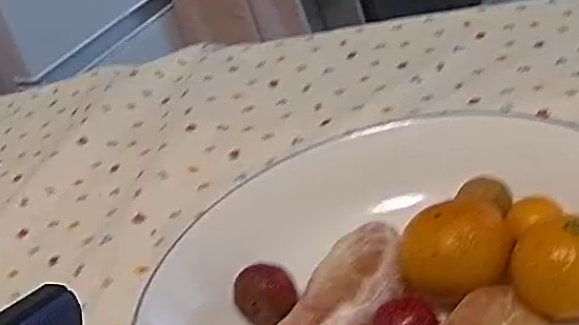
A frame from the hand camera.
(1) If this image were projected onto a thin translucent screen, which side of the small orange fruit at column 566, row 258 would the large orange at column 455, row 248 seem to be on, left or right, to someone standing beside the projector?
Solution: Left
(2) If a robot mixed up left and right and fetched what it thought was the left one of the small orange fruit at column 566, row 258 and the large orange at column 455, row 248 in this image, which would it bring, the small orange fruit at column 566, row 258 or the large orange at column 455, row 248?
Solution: The small orange fruit
